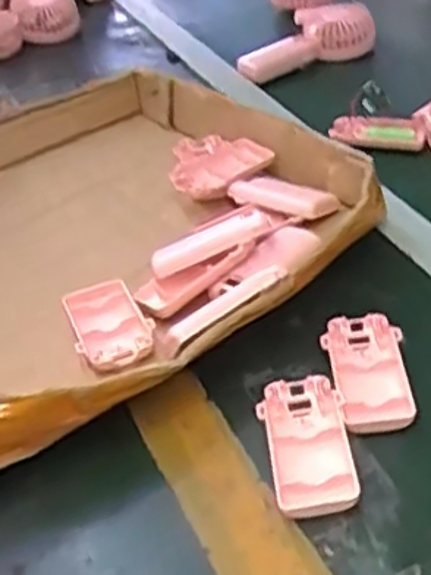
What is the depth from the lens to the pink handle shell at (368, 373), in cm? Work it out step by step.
Opposite edges: (358, 316), (381, 433)
True size across the view ≈ 7.6 cm
Size in the image = √((381 - 358)² + (433 - 316)²) = 119 px
Focal length ≈ 820 px
Depth = focal length · true size / size in the image = 820 · 7.6 / 119 = 52.4 cm
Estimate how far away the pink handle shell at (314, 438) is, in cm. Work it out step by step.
Opposite edges: (292, 381), (323, 516)
True size across the view ≈ 8.1 cm
Size in the image = √((323 - 292)² + (516 - 381)²) = 139 px
Depth = focal length · true size / size in the image = 820 · 8.1 / 139 = 47.8 cm
